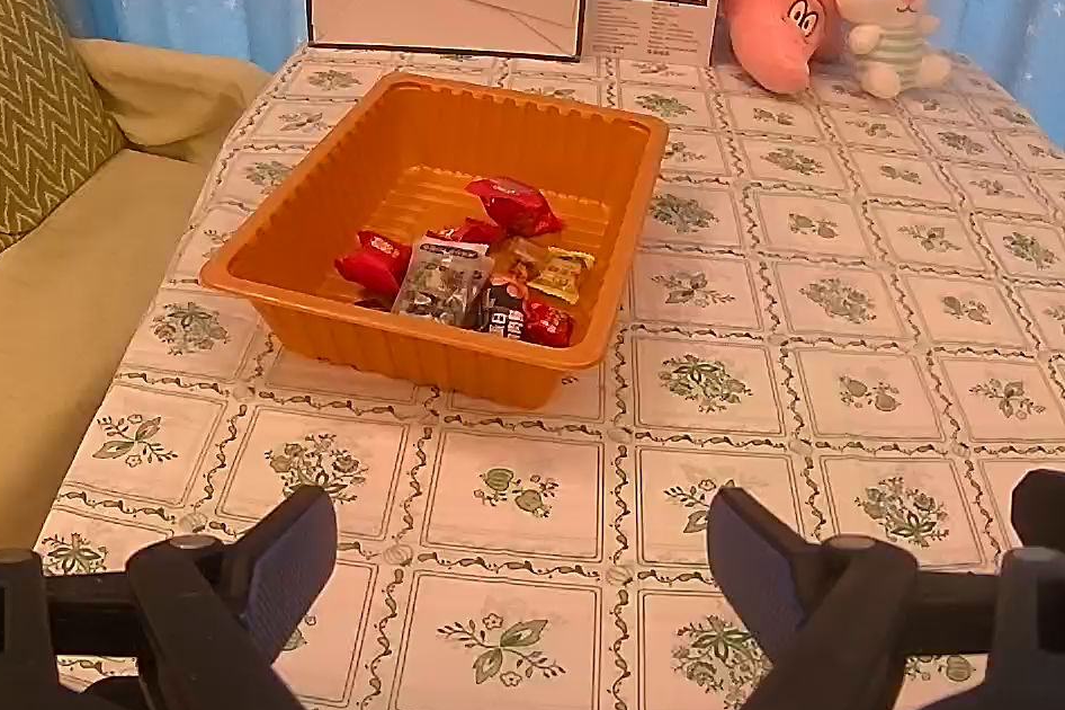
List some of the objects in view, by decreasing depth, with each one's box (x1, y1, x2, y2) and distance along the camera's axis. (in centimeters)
1. orange plastic basket: [200, 74, 668, 408], 61.3 cm
2. red snack packet: [466, 177, 563, 237], 53.4 cm
3. yellow snack packet: [530, 249, 597, 305], 51.8 cm
4. red snack packet: [334, 230, 412, 299], 48.7 cm
5. clear snack packet: [392, 239, 493, 327], 46.7 cm
6. red snack packet: [522, 299, 574, 347], 46.7 cm

